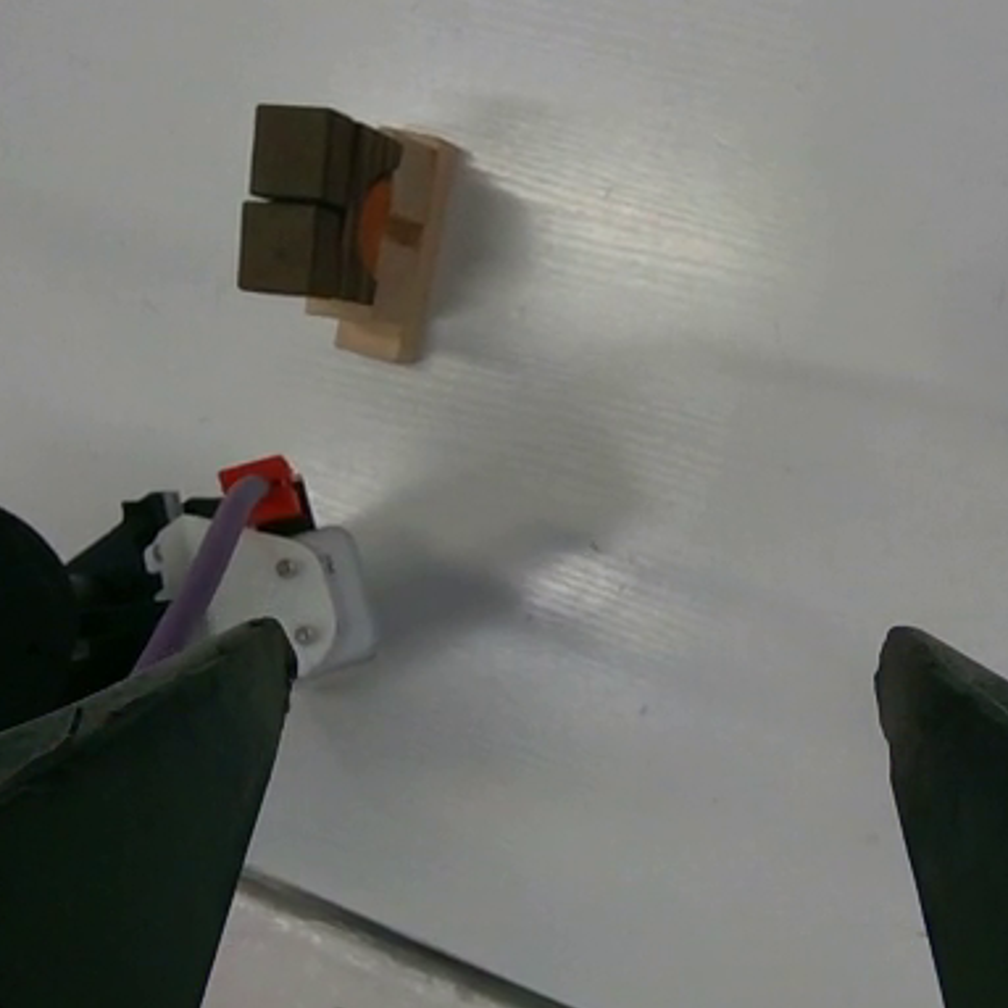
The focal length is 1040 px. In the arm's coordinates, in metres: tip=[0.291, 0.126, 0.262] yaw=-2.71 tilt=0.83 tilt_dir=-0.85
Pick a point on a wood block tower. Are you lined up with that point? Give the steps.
Wood block tower: at (351, 232)
Going straight down, the gripper lands at: (812, 508)
Offset right in the image ≈ -0.148 m
Offset up in the image ≈ 0.098 m
Image right, in the arm's axes = (cos(yaw), sin(yaw)) = (cos(-2.71), sin(-2.71)) = (-0.908, -0.418)
Image up, in the arm's axes = (-sin(yaw), cos(yaw)) = (0.418, -0.908)
Move = offset right · image right + offset up · image up = -0.148 · (-0.908, -0.418) + 0.098 · (0.418, -0.908) = (0.175, -0.027) m
New position = tip + move = (0.291, 0.126) + (0.175, -0.027) = (0.466, 0.099) m
Distance to move = √(0.175² + (-0.027)²) = 0.177 m
Lined up (within 0.02 m)? 0.177 ≥ 0.02, so no
